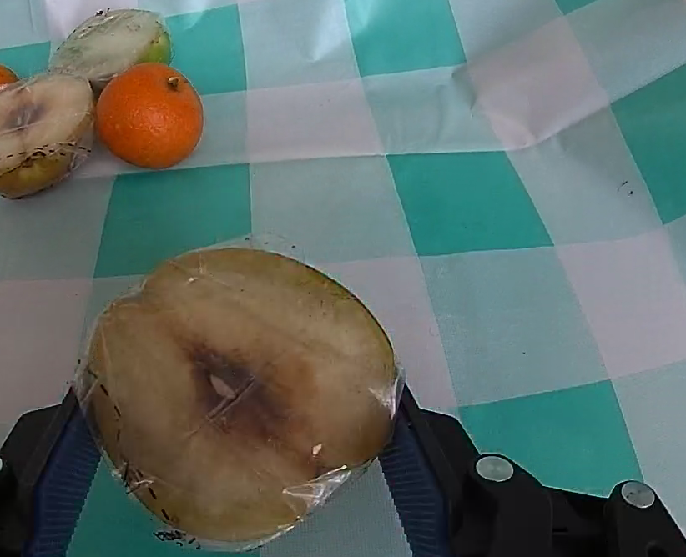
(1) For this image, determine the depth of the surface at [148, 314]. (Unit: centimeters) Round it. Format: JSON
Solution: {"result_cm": 10}
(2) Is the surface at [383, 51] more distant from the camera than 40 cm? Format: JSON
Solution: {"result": false}
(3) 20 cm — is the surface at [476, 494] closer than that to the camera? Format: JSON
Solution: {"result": true}
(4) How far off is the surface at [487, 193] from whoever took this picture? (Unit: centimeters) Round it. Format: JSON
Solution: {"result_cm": 20}
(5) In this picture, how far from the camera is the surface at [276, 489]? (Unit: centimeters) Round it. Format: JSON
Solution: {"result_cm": 9}
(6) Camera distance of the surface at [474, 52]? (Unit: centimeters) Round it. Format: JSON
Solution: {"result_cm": 24}
